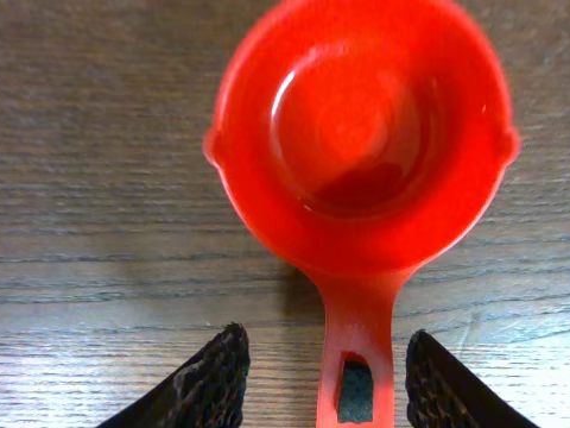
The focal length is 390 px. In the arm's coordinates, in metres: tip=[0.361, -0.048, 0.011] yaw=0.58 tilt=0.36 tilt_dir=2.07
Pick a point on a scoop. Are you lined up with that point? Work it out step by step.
Scoop: at (361, 140)
Where the gripper would land: (330, 351)
Error right in the picture ≈ 0.008 m
Error up in the picture ≈ 0.052 m
Picture right, in the arm's axes = (cos(yaw), sin(yaw)) = (cos(0.58), sin(0.58)) = (0.836, 0.548)
Picture up, in the arm's axes = (-sin(yaw), cos(yaw)) = (-0.548, 0.836)
Move = error right · picture right + error up · picture up = 0.008 · (0.836, 0.548) + 0.052 · (-0.548, 0.836) = (-0.022, 0.048) m
Target = tip + move = (0.361, -0.048) + (-0.022, 0.048) = (0.339, 0.000) m
Length of the move = √((-0.022)² + 0.048²) = 0.053 m
Lined up (within 0.02 m)? 0.053 ≥ 0.02, so no
